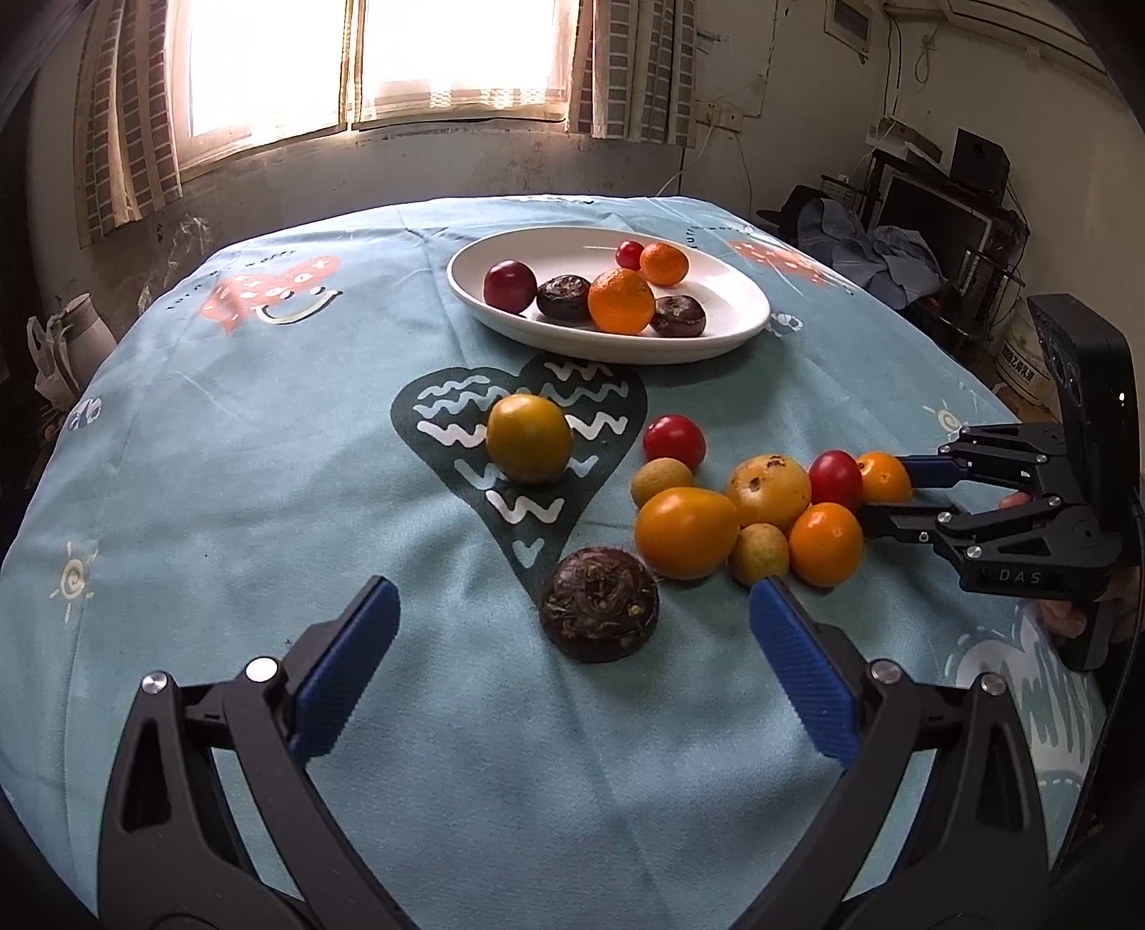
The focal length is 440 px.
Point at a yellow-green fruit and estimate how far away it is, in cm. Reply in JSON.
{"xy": [658, 476], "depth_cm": 18.6}
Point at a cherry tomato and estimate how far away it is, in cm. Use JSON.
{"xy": [670, 437], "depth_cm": 20.2}
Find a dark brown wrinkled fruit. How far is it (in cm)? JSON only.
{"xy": [602, 599], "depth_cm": 14.1}
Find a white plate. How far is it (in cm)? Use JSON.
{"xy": [733, 302], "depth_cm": 34.3}
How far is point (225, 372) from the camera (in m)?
0.230
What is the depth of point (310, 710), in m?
0.061
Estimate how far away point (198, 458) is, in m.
0.178
